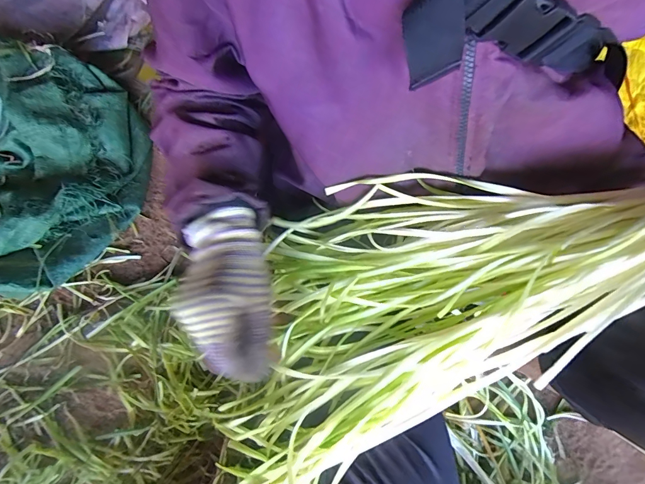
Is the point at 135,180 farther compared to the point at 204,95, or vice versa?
the point at 135,180

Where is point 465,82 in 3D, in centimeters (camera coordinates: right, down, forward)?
(10.1, -11.3, 26.3)

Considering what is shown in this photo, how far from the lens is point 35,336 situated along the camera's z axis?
0.59 meters

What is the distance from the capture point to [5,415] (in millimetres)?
542

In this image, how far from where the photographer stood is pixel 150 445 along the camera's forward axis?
0.53 m

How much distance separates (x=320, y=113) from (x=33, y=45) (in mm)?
733

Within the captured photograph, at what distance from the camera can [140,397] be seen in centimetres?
55.8

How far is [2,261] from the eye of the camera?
1.947 feet

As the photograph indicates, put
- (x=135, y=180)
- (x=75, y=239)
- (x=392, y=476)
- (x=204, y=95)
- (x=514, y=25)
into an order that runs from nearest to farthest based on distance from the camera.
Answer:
(x=514, y=25), (x=392, y=476), (x=204, y=95), (x=75, y=239), (x=135, y=180)

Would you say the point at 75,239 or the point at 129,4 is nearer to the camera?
the point at 75,239

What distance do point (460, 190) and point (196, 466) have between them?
51.2 centimetres

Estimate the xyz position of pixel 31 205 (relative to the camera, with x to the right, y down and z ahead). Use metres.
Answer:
(-0.483, -0.060, 0.608)

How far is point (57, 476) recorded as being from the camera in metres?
0.52

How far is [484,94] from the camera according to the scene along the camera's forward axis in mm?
266

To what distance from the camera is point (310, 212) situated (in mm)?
396

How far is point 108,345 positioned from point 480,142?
0.60 meters

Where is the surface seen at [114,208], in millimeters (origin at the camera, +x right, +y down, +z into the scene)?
(-368, -59, 651)

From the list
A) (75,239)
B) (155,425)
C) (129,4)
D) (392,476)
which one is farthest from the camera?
(129,4)

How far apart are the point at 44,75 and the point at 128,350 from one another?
1.752ft

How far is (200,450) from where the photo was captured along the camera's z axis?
1.737 ft

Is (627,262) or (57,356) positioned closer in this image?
(627,262)

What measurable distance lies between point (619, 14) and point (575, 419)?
570mm

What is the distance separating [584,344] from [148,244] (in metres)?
0.64
